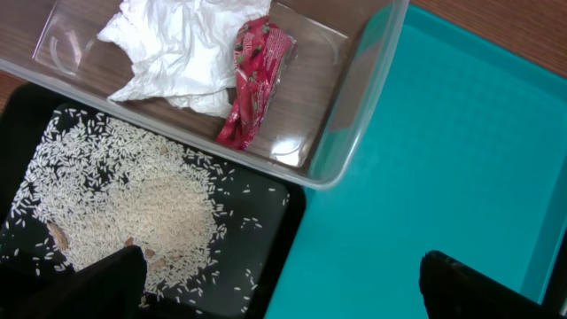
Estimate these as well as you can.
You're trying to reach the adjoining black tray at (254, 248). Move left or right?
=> left
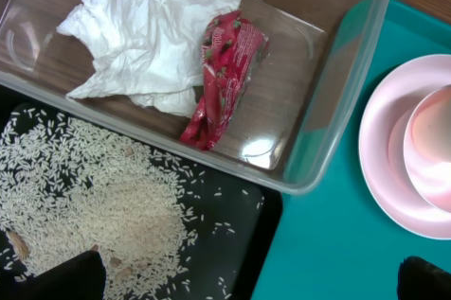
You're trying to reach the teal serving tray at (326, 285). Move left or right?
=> right
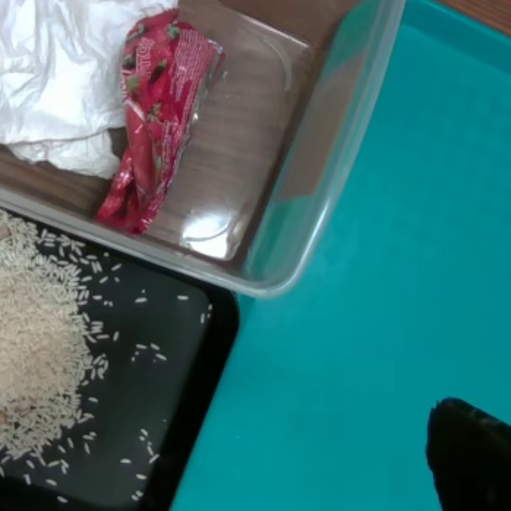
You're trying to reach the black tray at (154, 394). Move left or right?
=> left
